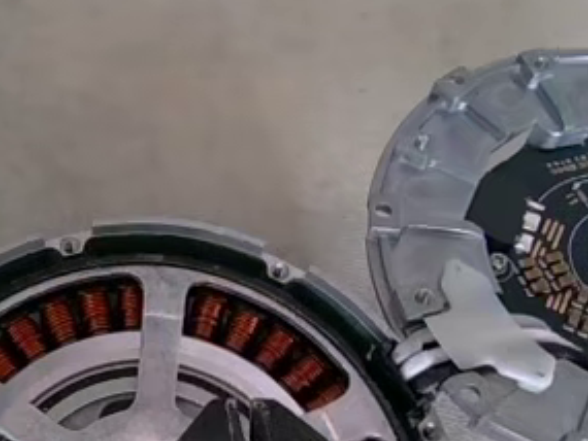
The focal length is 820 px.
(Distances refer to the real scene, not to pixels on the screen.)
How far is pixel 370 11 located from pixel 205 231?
93mm

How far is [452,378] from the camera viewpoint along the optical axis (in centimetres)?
11.1

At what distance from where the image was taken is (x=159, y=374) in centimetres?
10.1

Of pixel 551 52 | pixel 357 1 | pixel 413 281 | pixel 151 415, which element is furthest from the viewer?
pixel 357 1

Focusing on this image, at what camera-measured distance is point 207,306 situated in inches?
4.28

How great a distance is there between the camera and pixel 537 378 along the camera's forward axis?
11.0 cm

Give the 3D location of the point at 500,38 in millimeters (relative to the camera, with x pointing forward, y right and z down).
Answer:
(191, 44, -39)

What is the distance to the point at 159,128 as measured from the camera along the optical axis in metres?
0.162

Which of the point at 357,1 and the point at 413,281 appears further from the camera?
the point at 357,1

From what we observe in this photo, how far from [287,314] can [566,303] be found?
44mm

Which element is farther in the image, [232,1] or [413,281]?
[232,1]

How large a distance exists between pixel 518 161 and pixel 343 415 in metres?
0.058

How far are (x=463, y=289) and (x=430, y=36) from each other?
0.276 feet

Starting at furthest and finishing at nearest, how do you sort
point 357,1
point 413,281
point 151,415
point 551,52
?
point 357,1 > point 551,52 > point 413,281 > point 151,415

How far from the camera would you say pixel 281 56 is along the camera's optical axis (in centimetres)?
17.7

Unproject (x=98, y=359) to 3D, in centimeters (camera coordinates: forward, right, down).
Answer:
(10.2, -2.5, 1.8)

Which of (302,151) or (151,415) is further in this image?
(302,151)

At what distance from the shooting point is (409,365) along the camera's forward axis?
0.109 m

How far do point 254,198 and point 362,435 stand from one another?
0.065 meters

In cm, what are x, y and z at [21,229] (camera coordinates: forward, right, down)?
(14.4, -5.0, 0.1)

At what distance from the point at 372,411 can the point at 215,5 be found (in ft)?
0.356

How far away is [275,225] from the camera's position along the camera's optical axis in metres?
0.154

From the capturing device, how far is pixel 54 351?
0.332 feet
